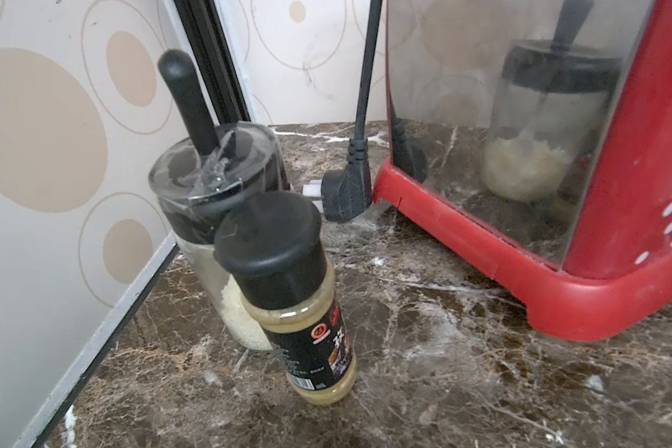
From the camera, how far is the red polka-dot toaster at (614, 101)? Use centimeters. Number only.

12.1

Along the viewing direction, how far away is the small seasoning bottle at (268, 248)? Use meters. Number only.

0.126

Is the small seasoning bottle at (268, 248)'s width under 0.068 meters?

Yes

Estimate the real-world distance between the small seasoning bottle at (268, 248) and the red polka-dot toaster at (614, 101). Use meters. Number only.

0.126

